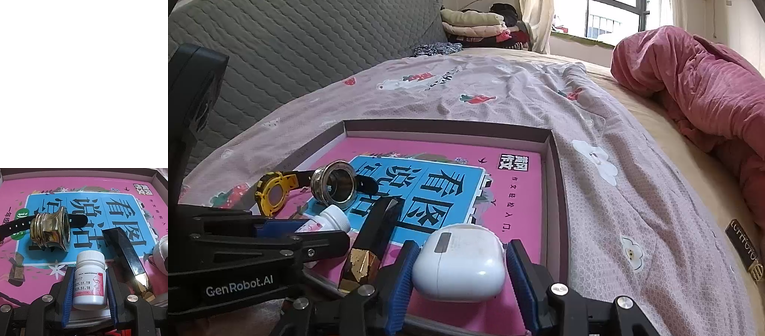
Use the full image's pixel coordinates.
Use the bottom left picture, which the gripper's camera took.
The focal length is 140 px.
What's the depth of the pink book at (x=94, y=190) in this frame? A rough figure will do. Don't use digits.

twenty-one centimetres

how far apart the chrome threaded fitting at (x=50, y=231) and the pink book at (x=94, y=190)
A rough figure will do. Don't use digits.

thirteen centimetres

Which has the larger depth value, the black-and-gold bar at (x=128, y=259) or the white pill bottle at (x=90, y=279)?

the black-and-gold bar

